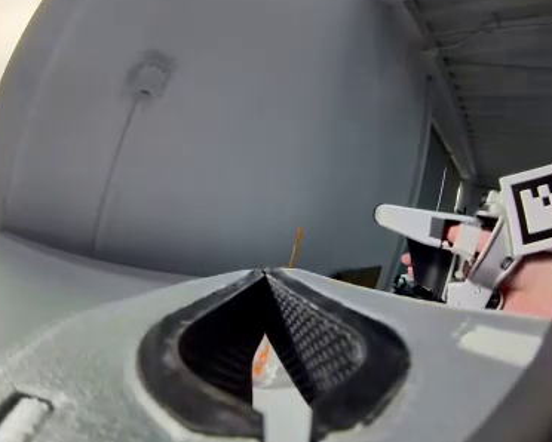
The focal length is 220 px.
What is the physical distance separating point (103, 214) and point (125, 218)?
2.45 inches

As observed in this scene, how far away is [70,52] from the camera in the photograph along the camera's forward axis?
31.9 cm

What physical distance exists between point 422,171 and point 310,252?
1.306 meters

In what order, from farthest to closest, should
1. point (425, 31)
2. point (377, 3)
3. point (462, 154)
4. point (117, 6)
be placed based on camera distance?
point (462, 154) → point (425, 31) → point (377, 3) → point (117, 6)

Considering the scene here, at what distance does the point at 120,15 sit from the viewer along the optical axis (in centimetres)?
34.6

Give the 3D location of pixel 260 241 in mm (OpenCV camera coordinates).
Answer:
(-58, 77, 857)

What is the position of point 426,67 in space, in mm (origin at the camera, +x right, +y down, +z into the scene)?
(1288, -1191, 1370)

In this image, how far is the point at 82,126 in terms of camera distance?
0.413 meters

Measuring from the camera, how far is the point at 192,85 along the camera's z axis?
0.535 m

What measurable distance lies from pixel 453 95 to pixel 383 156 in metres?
1.534

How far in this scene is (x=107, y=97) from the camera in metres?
0.421

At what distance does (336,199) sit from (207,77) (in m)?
0.782

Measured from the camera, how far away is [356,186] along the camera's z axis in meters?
1.146

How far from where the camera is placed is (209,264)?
2.486 feet

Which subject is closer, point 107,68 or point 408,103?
point 107,68

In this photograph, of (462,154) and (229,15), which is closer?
(229,15)

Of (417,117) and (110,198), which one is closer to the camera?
(110,198)

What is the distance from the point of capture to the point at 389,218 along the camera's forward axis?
22.6cm

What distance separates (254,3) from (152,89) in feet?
1.570

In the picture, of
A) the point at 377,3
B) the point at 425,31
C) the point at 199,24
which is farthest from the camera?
the point at 425,31

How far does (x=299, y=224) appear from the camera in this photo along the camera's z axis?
0.955 meters

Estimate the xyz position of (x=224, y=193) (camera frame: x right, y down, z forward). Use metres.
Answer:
(-0.166, -0.086, 0.712)

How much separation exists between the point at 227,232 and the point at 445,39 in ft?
7.113
